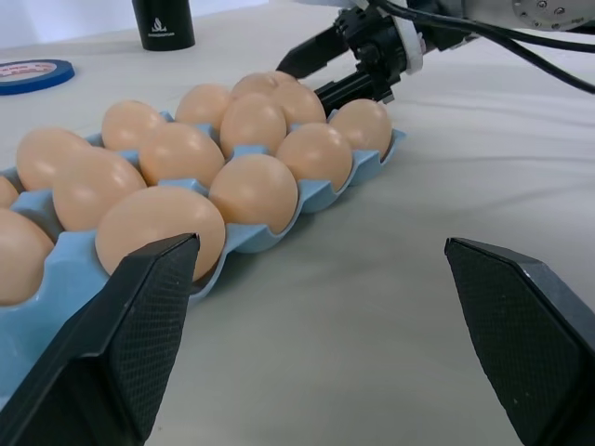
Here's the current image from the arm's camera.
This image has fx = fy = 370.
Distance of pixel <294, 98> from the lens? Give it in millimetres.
That's 252 mm.
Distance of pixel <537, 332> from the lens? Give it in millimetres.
About 66 mm from the camera.
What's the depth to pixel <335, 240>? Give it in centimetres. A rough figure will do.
21 cm.
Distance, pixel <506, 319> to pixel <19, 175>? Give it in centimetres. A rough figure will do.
Straight line: 23 cm.
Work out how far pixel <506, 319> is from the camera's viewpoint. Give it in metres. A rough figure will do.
0.08 m, roughly.
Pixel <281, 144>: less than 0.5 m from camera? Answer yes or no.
yes
